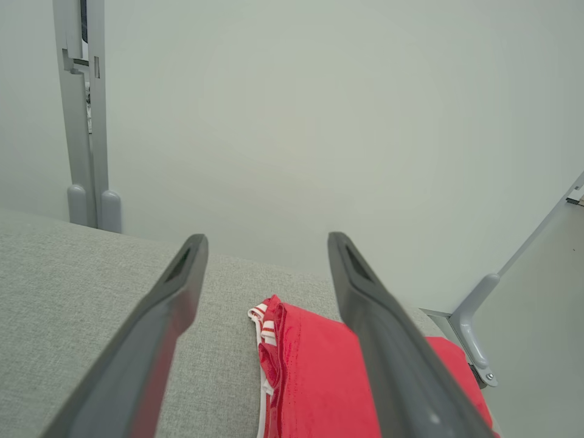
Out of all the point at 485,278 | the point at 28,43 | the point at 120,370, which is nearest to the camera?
the point at 120,370

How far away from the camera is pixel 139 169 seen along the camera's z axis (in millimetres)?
579

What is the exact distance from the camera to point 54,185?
57.7 cm

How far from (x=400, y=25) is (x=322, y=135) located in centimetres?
20.8

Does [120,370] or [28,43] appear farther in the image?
[28,43]

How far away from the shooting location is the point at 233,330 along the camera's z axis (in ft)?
0.891

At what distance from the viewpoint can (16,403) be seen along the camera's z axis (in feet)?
0.541

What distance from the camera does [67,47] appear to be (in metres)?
0.454

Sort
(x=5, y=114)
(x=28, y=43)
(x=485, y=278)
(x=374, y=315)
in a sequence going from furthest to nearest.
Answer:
1. (x=485, y=278)
2. (x=5, y=114)
3. (x=28, y=43)
4. (x=374, y=315)

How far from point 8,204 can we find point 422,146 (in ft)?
2.873

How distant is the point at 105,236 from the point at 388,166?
51.7 cm

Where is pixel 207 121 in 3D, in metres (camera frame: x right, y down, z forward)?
(-0.156, -0.180, 0.541)

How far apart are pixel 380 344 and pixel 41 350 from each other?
0.246m

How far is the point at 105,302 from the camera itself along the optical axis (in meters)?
0.247

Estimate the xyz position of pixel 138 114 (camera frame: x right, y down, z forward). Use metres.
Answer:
(-0.283, -0.193, 0.523)

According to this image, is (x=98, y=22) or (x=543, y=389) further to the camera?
(x=543, y=389)

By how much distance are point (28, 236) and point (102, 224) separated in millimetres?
385

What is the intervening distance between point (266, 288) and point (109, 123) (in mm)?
451

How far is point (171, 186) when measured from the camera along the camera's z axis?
0.605 metres

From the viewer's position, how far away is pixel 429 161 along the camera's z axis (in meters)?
0.624

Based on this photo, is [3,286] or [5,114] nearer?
[3,286]

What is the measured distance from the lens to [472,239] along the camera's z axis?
2.417ft

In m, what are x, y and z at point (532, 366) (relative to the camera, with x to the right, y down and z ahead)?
(0.771, 0.475, 1.029)
